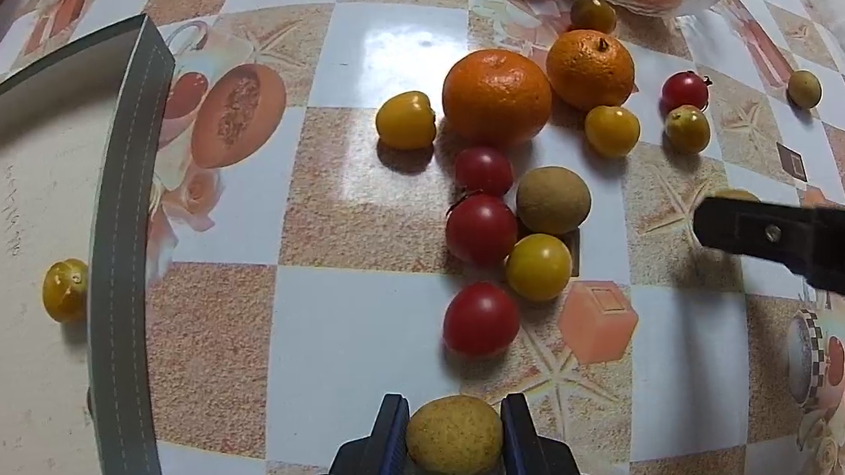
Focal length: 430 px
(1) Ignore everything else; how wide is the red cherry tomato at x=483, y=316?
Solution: I'd say 0.022 m.
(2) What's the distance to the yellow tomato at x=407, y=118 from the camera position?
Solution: Its depth is about 0.135 m.
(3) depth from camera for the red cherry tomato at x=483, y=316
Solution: Around 0.123 m.
